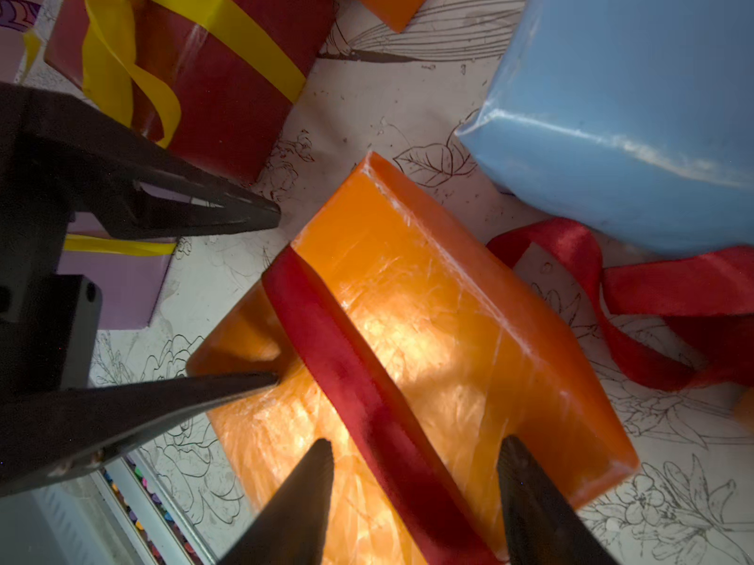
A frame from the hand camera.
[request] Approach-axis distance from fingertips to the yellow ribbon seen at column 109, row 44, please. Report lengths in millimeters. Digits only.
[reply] 129
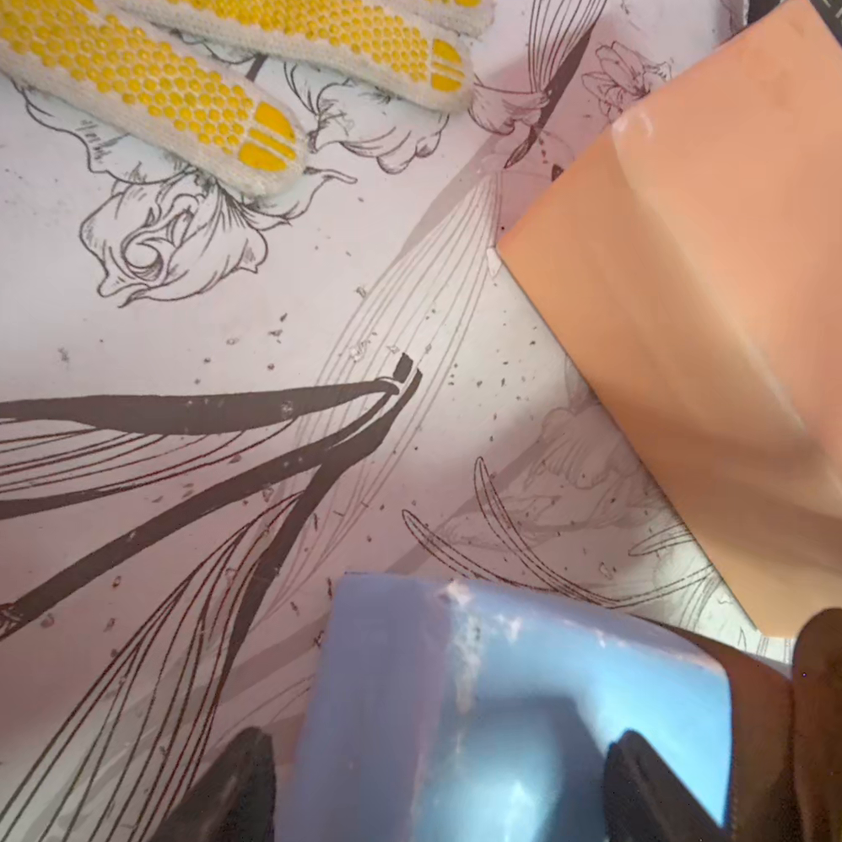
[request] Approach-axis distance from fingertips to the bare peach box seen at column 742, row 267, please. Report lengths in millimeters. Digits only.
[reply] 99
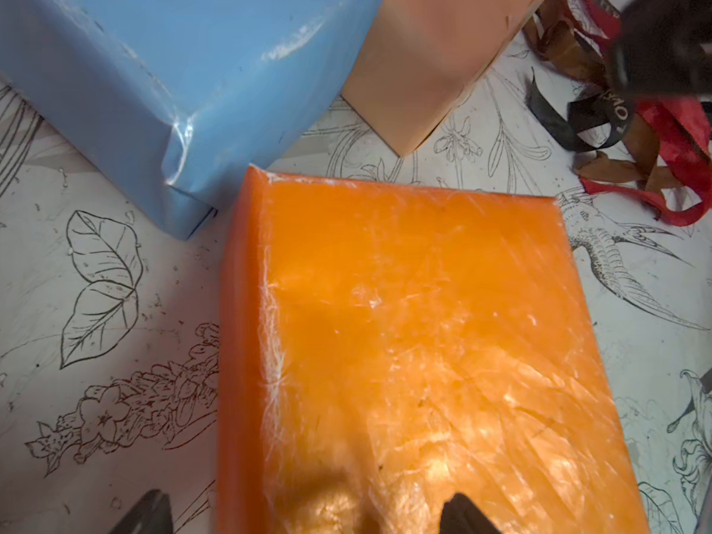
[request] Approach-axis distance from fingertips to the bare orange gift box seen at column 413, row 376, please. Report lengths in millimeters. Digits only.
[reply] 37
